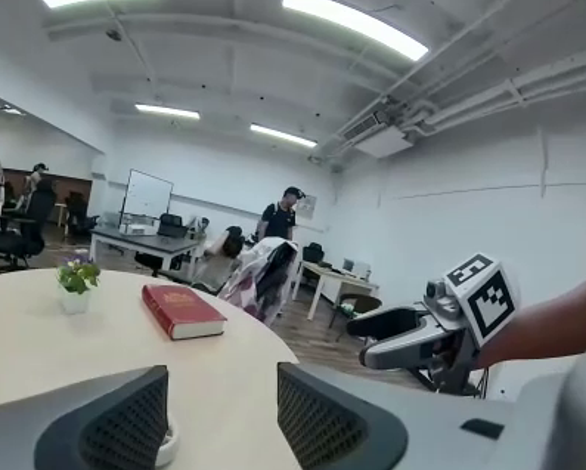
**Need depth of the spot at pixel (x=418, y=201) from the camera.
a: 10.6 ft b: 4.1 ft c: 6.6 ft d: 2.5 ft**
a

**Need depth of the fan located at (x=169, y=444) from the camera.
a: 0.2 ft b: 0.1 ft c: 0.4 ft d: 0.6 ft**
d

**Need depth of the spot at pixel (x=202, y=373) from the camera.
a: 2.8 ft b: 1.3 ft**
b

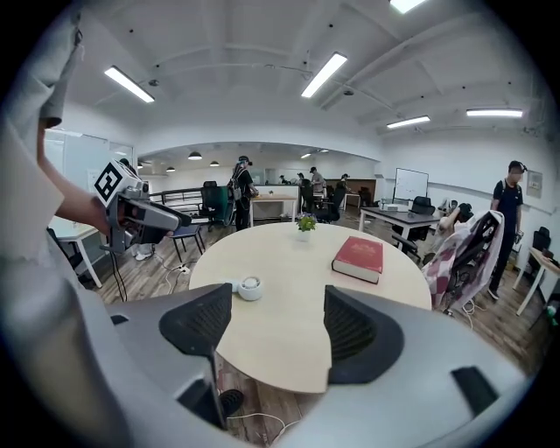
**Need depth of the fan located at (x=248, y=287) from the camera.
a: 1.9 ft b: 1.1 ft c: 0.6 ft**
b

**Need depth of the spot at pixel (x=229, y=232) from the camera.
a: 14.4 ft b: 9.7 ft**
b

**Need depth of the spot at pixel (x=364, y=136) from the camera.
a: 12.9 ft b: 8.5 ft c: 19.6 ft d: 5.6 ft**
a

